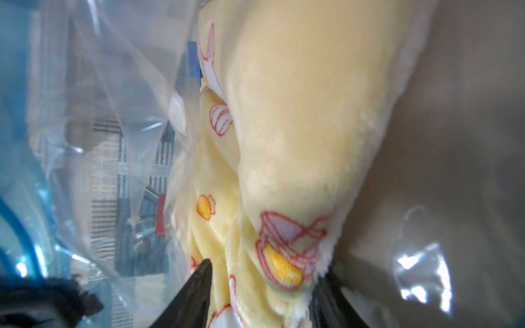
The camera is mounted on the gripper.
**Question:** Operator question: how far should I jog the arm left/right and up/down to center on the yellow plush (mm)? Roughly is fine. Format: JSON Positive means right and up.
**Answer:** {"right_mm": 14, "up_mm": 87}

